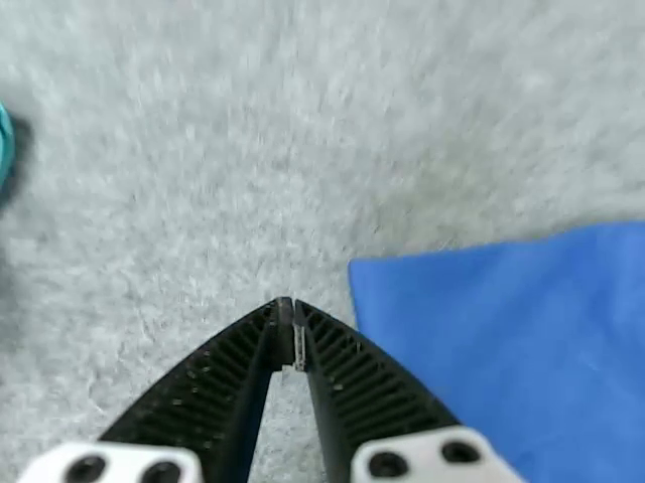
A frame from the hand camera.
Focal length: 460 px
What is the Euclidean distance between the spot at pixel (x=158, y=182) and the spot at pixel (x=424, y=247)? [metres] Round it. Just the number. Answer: 0.14
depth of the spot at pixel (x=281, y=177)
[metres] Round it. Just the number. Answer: 0.24
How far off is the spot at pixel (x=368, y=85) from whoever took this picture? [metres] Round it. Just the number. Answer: 0.25
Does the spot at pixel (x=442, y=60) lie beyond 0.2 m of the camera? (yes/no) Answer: yes
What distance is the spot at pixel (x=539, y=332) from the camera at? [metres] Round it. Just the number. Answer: 0.24
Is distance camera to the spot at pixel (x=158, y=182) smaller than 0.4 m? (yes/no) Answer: yes
